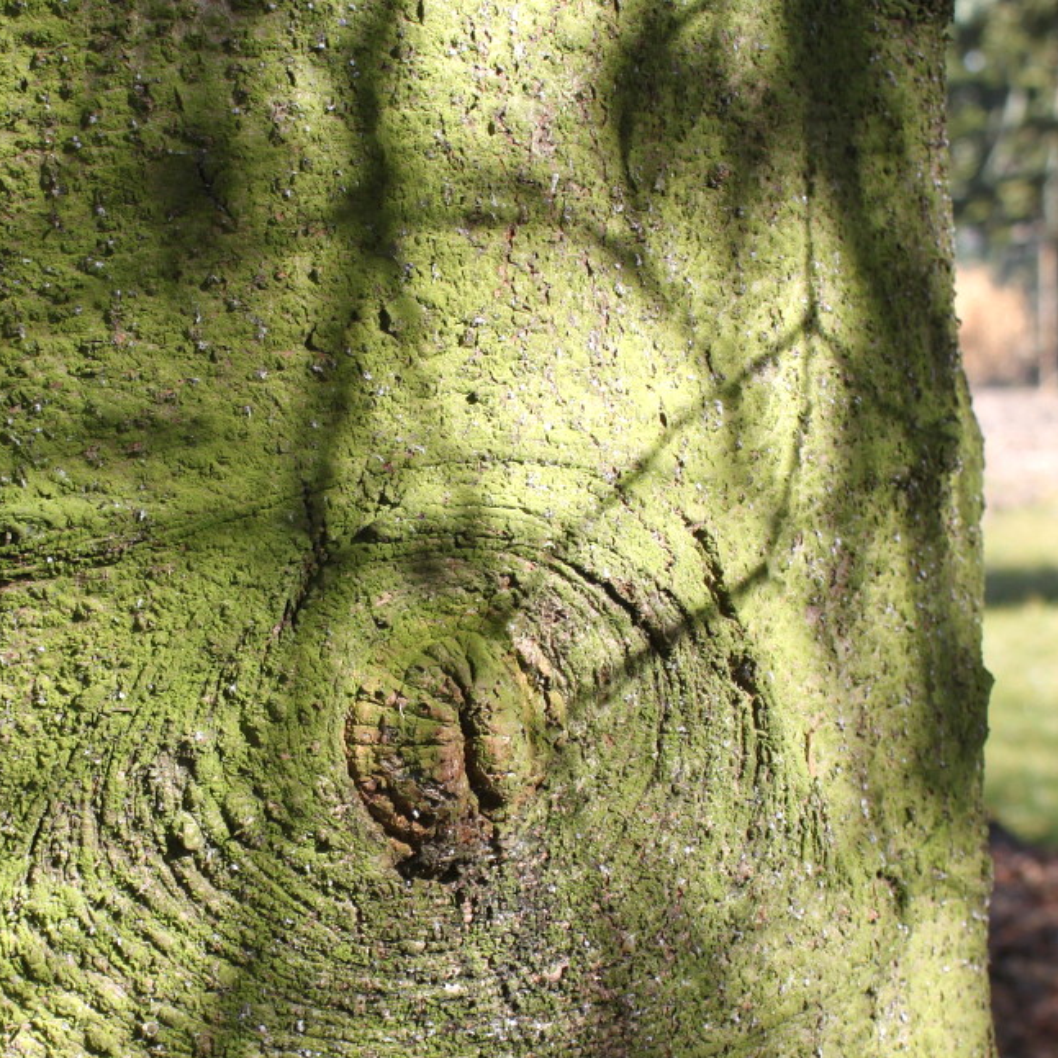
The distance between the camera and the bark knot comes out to 25.5 in.
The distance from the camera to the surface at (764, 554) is 27.6 in.
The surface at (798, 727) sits 27.8 in from the camera.
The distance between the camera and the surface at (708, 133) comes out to 27.2 in.
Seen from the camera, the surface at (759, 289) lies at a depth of 27.6 in.
